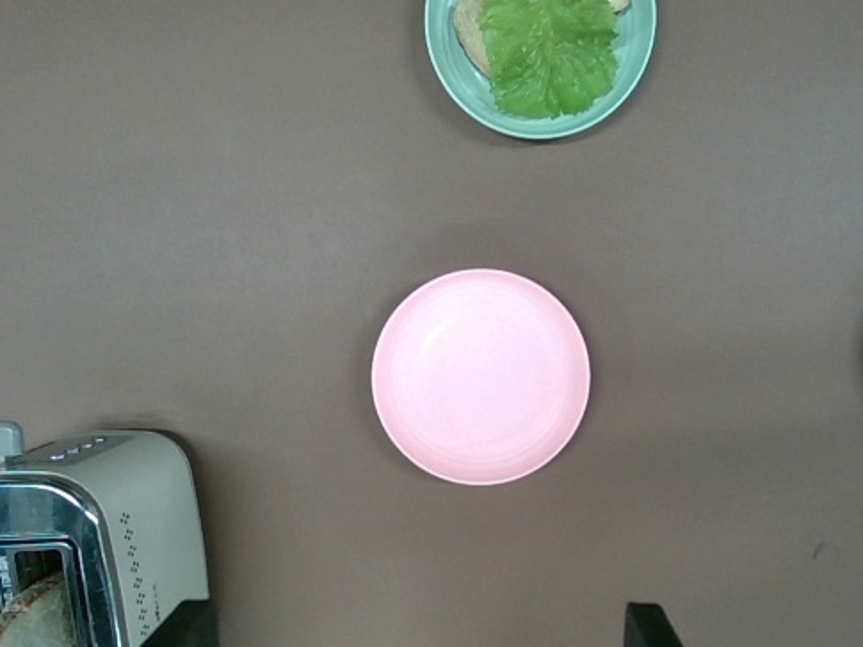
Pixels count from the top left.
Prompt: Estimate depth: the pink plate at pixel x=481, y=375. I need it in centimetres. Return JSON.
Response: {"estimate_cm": 64.7}

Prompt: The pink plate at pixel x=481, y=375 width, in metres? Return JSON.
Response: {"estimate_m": 0.203}

